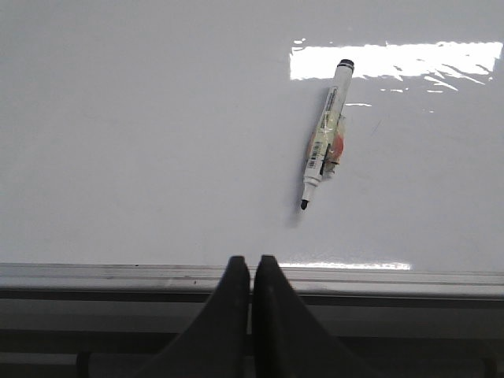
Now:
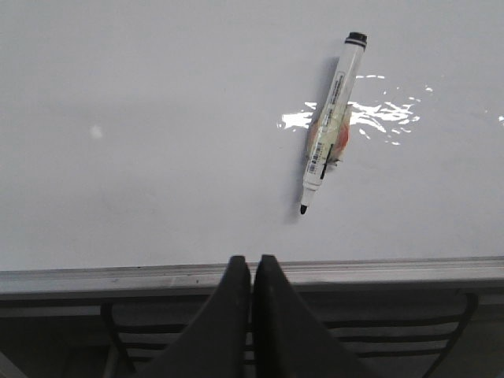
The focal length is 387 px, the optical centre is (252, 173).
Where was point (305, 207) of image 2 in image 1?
[306, 202]
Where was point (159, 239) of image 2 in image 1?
[161, 236]
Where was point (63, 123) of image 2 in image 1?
[91, 125]
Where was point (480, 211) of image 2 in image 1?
[473, 224]
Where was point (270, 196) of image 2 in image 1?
[272, 200]
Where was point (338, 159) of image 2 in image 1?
[335, 162]
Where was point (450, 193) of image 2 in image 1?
[441, 205]
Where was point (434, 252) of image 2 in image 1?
[434, 264]
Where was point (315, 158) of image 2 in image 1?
[314, 155]
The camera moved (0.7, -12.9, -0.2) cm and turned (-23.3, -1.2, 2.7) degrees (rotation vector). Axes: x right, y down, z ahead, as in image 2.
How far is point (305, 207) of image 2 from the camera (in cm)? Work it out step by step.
Match in image 1: (306, 202)
Lens distortion: small
Without the rotation = (306, 202) rotated by (23.3, 1.2, -2.7) degrees = (315, 36)
Disparity in y = 36 − 207 = -171 px
Pixels from centre = 36 − 173 = -137 px
Depth = (focal length × move down − pixels from centre × move ahead) / disparity = (387 × (-12.9) − (-137) × (-0.2)) / (-171) = (-4992.3 − 27.4) / (-171) = -5019.7 / (-171) = 29.4 cm
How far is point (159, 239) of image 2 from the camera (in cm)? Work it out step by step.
Match in image 1: (161, 236)
Lens distortion: small
Without the rotation = (161, 236) rotated by (23.3, 1.2, -2.7) degrees = (168, 80)
Disparity in y = 80 − 239 = -159 px
Pixels from centre = 80 − 173 = -93 px
Depth = (focal length × move down − pixels from centre × move ahead) / disparity = (387 × (-12.9) − (-93) × (-0.2)) / (-159) = (-4992.3 − 18.6) / (-159) = -5010.9 / (-159) = 31.5 cm
